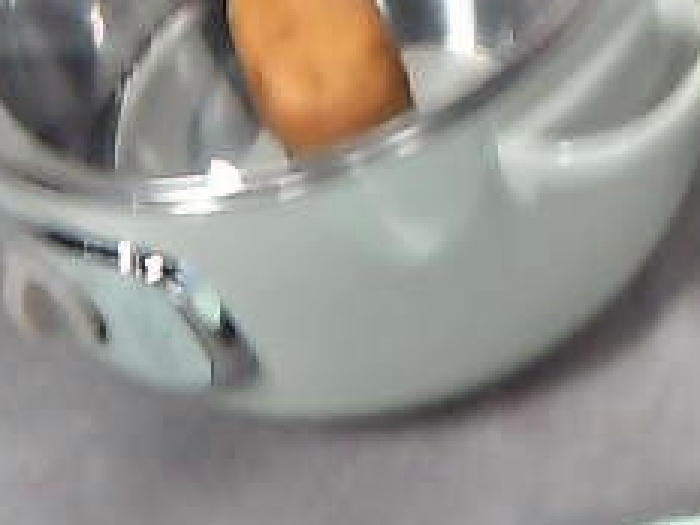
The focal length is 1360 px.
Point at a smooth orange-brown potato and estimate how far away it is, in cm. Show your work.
Location: (321, 61)
Edge pixels: (246, 73), (378, 14)
Size in pixels = sqrt((378 - 246)**2 + (73 - 14)**2) = 145 px
Physical size ~ 4.8 cm
Depth = focal length * physical size / size in pixels = 1360 * 4.8 / 145 = 45.0 cm
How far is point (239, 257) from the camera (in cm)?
37.3
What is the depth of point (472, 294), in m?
0.400
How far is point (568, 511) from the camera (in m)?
0.438
